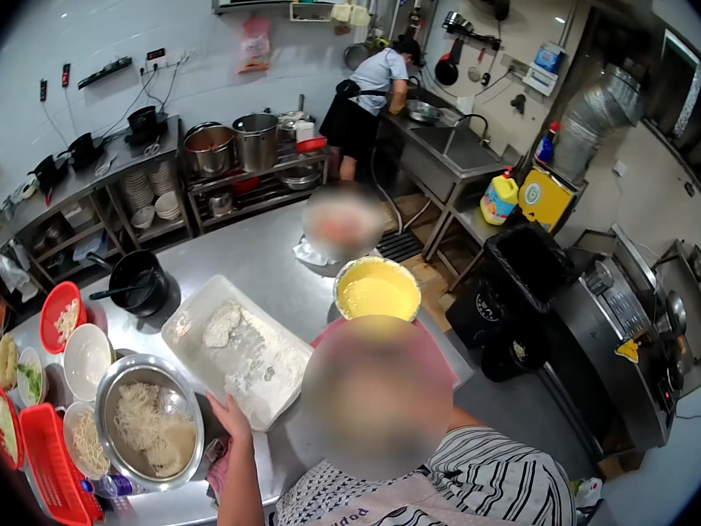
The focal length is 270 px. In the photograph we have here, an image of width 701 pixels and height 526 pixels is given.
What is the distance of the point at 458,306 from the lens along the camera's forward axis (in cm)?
152.5

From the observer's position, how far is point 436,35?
1.565 metres

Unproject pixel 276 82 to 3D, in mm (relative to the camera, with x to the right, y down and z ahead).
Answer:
(-589, -1380, 1683)

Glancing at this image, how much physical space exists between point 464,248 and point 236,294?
186.5 centimetres

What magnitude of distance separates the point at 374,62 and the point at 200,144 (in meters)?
1.270

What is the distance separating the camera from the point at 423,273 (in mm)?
1885

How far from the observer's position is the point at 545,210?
1.208 meters

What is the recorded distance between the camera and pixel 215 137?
59.44 inches

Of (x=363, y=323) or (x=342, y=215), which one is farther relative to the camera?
(x=342, y=215)

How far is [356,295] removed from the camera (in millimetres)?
796

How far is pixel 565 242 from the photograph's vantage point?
1373mm

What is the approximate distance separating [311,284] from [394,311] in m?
0.265

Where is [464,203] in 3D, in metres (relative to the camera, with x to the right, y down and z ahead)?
(0.745, -0.384, 1.625)

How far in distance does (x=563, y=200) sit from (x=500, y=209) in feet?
1.287

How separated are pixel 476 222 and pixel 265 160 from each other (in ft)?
4.533

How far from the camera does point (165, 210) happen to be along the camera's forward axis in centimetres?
145.2

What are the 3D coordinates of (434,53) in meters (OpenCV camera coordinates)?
(0.685, -1.739, 1.660)

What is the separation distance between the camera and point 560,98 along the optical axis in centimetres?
102.7

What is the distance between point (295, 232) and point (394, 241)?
1.222m

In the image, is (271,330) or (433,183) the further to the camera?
(433,183)

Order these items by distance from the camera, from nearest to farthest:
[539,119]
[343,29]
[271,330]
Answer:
[271,330], [539,119], [343,29]

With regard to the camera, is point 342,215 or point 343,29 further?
point 343,29

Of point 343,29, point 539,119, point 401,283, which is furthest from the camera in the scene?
point 343,29
